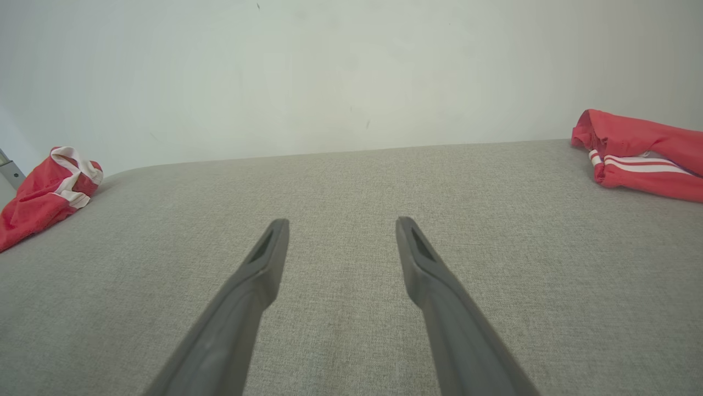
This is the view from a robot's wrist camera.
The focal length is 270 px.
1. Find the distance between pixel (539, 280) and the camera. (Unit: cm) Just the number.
18
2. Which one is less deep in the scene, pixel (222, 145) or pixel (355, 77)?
pixel (355, 77)
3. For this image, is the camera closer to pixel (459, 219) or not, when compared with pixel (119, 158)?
Yes.
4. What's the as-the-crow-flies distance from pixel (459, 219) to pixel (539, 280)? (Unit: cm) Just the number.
8
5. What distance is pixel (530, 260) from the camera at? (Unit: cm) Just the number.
20
